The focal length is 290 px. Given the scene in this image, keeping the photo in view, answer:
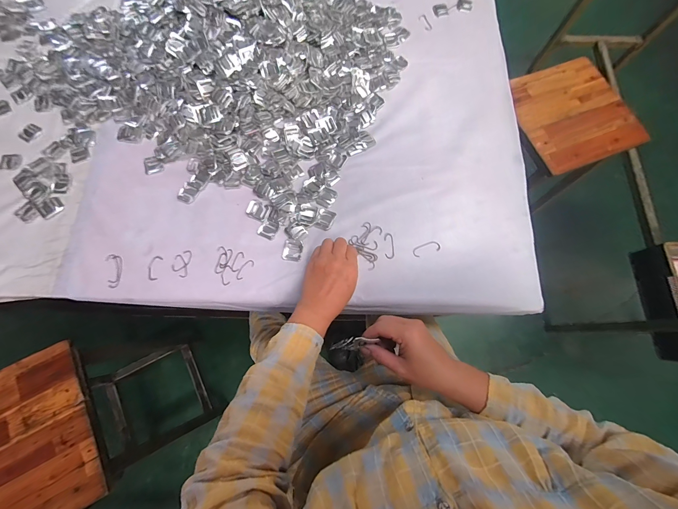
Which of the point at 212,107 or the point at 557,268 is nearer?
the point at 212,107

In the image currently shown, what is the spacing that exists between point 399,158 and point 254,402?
447 mm

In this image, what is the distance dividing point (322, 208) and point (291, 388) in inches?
11.26

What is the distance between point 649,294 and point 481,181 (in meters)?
0.804

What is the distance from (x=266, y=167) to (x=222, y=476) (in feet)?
1.425

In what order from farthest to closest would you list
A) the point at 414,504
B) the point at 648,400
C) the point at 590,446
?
1. the point at 648,400
2. the point at 590,446
3. the point at 414,504

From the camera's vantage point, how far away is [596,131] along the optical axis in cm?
74.2

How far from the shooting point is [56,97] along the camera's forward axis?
1.771 ft

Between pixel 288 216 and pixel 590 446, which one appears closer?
pixel 590 446

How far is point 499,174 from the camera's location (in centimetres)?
51.7

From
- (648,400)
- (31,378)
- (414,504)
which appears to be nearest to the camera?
(414,504)

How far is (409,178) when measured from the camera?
52.3 centimetres

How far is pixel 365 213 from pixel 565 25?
1319 mm

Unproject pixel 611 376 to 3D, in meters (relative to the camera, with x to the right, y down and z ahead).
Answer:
(1.115, 0.499, 1.199)

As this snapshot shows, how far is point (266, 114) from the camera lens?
20.99 inches

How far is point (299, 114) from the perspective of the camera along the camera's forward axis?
1.776 feet

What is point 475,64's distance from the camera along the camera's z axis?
23.11 inches

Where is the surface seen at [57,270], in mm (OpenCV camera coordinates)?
(-446, 25, 464)

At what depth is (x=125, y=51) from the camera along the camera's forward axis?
1.850 feet

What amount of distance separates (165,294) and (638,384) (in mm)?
1704

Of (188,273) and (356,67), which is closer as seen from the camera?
(188,273)

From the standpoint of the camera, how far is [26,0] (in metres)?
0.609

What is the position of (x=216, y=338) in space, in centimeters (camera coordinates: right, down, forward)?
(-49.1, 33.5, 117.2)
